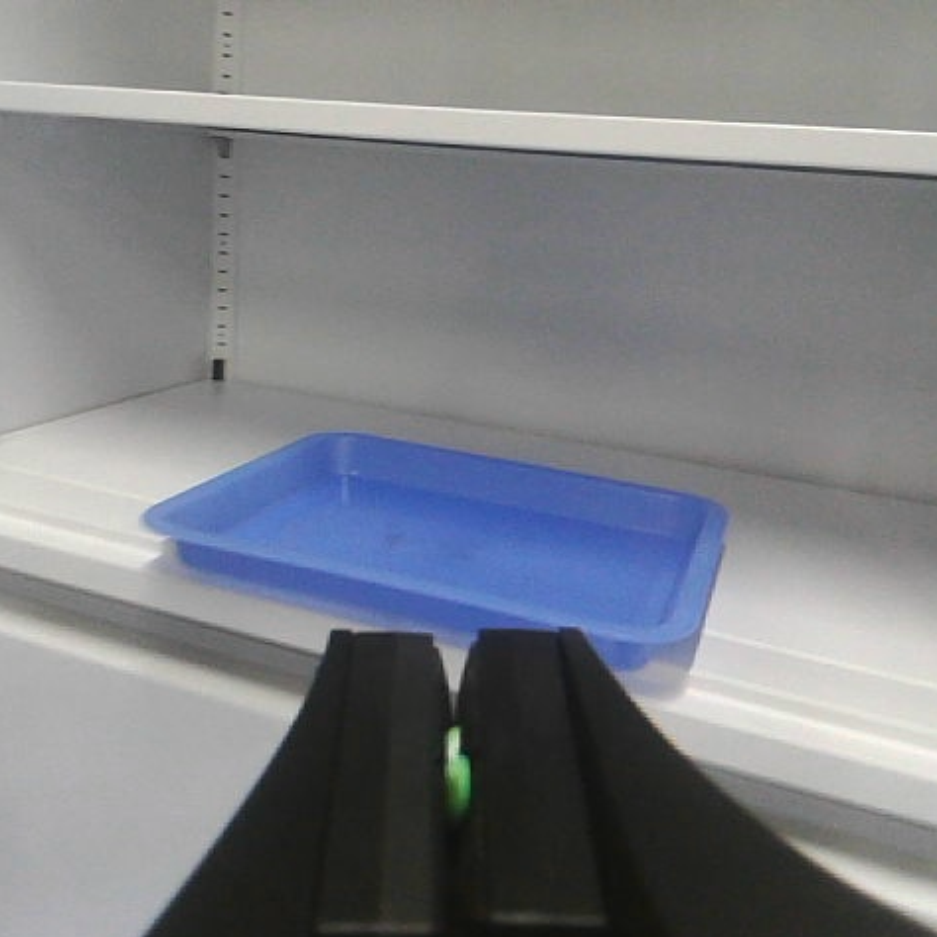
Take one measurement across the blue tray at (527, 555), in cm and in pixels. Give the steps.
Physical size ≈ 33.1 cm
Edge pixels: (191, 488), (711, 592)
Size in pixels = √((711 − 191)² + (592 − 488)²) = 530 px
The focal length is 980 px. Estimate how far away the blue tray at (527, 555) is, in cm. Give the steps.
Distance from the camera = focal length × physical size ÷ size in pixels = 980 × 33.1 ÷ 530 = 61.2 cm
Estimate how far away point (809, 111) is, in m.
0.807
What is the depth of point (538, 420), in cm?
95.0
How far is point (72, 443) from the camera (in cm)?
81.0
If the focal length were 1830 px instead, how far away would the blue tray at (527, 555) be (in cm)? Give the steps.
Distance from the camera = focal length × physical size ÷ size in pixels = 1830 × 33.1 ÷ 530 = 114.3 cm
